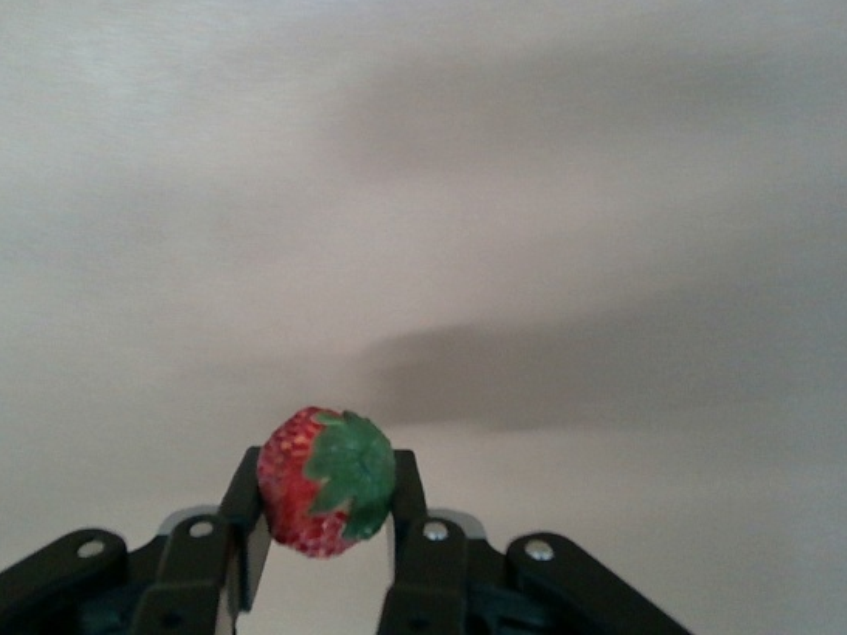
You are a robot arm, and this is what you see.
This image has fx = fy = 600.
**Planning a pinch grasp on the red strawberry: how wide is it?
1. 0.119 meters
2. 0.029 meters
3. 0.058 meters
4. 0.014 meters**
2

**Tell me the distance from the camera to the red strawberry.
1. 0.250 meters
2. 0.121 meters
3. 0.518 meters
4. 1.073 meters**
2

